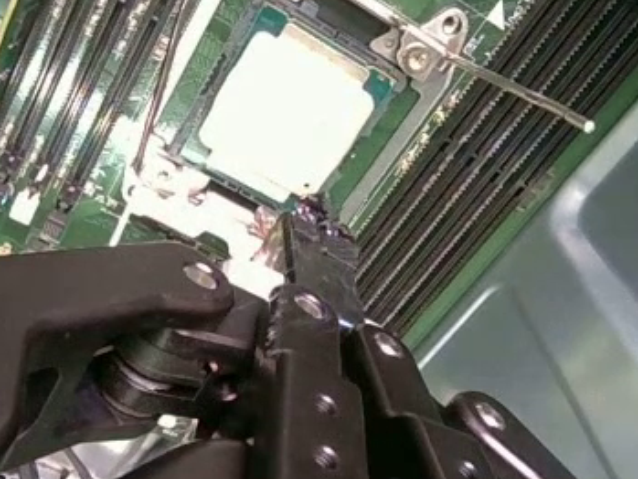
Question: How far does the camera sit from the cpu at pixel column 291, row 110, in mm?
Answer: Approx. 218mm

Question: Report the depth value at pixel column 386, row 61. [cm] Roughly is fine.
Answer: Approx. 22cm

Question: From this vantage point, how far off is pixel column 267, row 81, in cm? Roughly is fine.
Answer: Approx. 21cm

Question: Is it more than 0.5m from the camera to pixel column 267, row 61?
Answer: No

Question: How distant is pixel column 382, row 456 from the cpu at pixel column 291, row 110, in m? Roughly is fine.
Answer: Approx. 0.13m

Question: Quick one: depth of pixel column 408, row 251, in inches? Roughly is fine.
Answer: Approx. 10in

